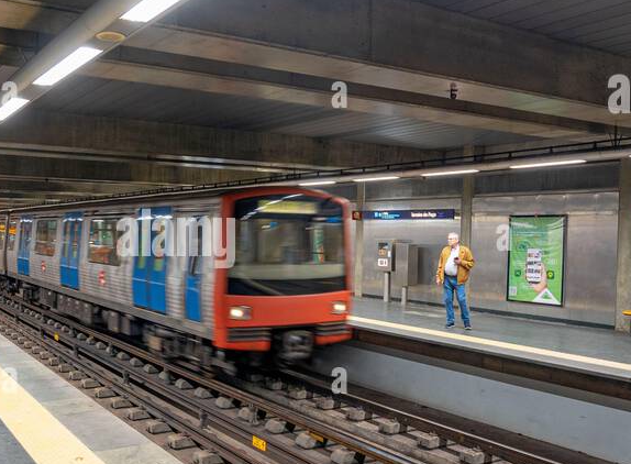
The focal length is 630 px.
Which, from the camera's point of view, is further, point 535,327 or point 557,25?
point 535,327

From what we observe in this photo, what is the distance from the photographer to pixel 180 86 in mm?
6282

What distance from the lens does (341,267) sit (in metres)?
8.22

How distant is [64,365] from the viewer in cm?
780

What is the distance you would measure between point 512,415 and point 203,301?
135 inches

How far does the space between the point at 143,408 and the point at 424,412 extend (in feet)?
10.1

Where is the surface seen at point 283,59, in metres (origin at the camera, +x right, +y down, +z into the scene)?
(-0.32, -1.37, 5.28)

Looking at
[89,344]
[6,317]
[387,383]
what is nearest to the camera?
[387,383]

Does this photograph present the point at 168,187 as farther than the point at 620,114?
Yes

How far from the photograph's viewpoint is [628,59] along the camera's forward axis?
27.0 ft

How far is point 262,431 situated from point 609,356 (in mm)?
6894

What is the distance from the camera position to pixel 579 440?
20.1ft

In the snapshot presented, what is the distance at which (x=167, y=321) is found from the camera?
8005mm

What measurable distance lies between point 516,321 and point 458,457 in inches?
373

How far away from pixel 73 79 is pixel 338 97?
3205 millimetres

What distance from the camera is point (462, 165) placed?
10.7 metres

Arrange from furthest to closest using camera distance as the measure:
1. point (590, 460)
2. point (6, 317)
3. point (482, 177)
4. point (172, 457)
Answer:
point (482, 177)
point (6, 317)
point (590, 460)
point (172, 457)

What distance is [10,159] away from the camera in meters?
13.6

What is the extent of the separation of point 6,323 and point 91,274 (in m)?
2.67

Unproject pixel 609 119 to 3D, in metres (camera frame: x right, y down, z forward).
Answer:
(3.43, -1.31, 8.85)

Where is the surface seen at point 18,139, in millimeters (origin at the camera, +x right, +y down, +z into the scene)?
(-4726, -1489, 9341)

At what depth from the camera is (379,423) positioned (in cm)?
614

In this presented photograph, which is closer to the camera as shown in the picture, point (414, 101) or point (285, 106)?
point (414, 101)
